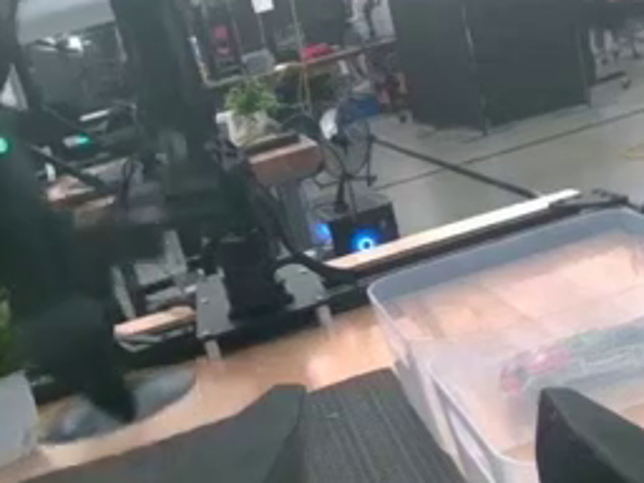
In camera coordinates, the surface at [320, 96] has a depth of 202.0 in.
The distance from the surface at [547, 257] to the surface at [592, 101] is 199.2 in.
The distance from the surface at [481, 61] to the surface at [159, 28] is 191.0 in.
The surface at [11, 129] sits 20.2 in from the camera.
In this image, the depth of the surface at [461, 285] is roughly 29.2 in.
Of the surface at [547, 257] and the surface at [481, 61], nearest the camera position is the surface at [547, 257].
